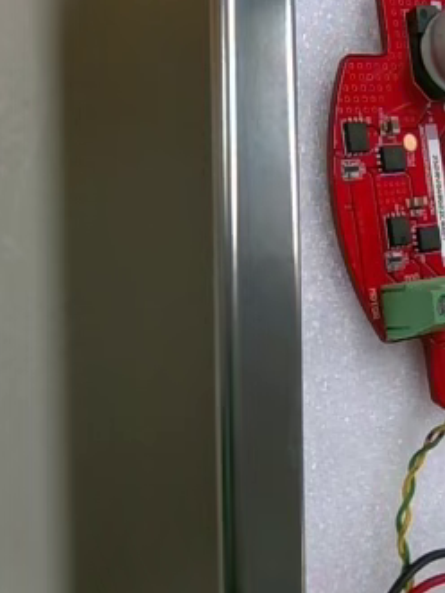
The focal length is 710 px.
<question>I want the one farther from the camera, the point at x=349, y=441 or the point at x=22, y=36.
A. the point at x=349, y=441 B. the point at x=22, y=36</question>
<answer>A.</answer>
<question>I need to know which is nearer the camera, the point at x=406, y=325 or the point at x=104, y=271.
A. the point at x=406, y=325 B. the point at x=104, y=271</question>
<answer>B.</answer>
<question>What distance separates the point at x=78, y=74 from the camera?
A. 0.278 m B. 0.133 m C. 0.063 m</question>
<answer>B.</answer>
